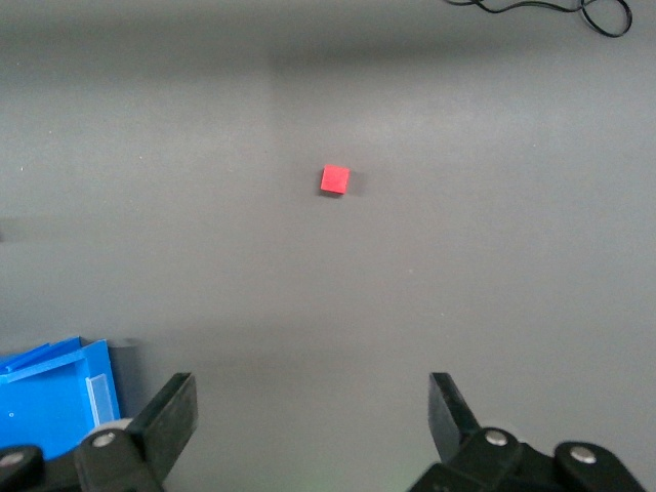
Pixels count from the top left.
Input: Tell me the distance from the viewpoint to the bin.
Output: 67.1 centimetres
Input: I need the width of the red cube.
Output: 3.7 centimetres
